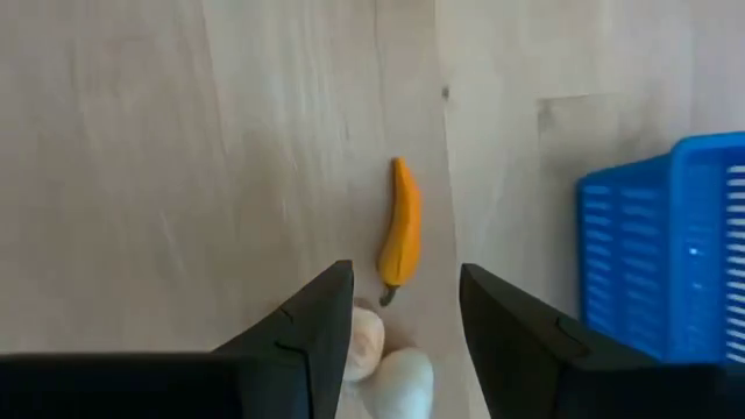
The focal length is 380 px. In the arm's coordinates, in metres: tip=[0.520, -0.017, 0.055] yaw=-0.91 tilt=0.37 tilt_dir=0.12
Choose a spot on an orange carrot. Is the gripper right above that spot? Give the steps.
Orange carrot: at (402, 236)
Going straight down, the gripper lands at: (373, 249)
Error right in the picture ≈ 0.009 m
Error up in the picture ≈ 0.007 m
Picture right, in the arm's axes = (cos(yaw), sin(yaw)) = (cos(-0.91), sin(-0.91)) = (0.614, -0.790)
Picture up, in the arm's axes = (-sin(yaw), cos(yaw)) = (0.790, 0.614)
Move = error right × picture right + error up × picture up = 0.009 × (0.614, -0.790) + 0.007 × (0.790, 0.614) = (0.011, -0.003) m
Goal = tip + move = (0.520, -0.017) + (0.011, -0.003) = (0.531, -0.020) m
Distance to move = √(0.011² + (-0.003)²) = 0.011 m
Lined up (within 0.02 m)? 0.011 < 0.02, so yes
